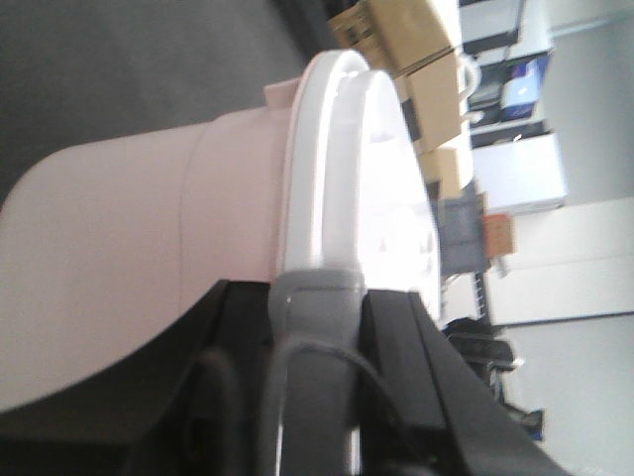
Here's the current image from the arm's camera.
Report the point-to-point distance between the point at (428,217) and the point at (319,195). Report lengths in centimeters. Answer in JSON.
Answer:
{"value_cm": 21}
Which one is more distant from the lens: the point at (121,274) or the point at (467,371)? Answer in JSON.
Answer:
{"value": "point at (121,274)"}
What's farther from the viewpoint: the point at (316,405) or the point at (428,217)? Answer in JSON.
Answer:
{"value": "point at (428,217)"}
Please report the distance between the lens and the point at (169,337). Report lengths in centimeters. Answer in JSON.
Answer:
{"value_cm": 9}
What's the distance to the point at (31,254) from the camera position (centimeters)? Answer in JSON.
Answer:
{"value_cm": 19}
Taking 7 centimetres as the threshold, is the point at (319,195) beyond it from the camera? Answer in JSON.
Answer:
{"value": true}
